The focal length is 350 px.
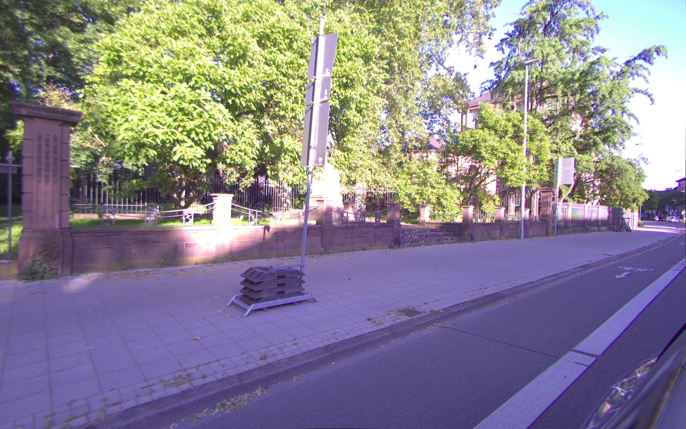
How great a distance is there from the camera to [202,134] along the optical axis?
6.05 m

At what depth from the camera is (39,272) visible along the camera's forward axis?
19.0 ft

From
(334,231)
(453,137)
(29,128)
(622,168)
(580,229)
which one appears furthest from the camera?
(622,168)

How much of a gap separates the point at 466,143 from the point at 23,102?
1813 cm

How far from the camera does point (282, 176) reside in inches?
316

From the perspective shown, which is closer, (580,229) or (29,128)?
(29,128)

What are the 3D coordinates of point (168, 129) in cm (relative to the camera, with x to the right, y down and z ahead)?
(-279, -128, 583)

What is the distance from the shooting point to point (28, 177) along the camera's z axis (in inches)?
225

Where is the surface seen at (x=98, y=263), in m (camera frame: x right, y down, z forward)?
(-4.35, 0.92, 6.41)

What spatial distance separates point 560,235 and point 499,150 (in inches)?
302

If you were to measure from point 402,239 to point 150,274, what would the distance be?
8385 millimetres

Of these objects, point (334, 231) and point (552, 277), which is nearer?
point (552, 277)

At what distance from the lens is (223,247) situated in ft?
25.9

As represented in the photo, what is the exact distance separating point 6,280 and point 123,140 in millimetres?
2752

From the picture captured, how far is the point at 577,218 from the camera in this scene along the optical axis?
2435 cm

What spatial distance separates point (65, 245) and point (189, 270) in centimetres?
203

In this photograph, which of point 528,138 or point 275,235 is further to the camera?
point 528,138

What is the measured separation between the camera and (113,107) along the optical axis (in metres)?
6.09

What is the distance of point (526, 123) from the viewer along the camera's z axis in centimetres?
1762

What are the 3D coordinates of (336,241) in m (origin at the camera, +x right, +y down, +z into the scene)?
(-0.07, 0.85, 10.10)

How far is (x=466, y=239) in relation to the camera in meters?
14.7

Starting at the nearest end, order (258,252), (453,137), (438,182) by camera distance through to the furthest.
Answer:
(258,252), (438,182), (453,137)

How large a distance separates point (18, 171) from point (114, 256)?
76.4 inches
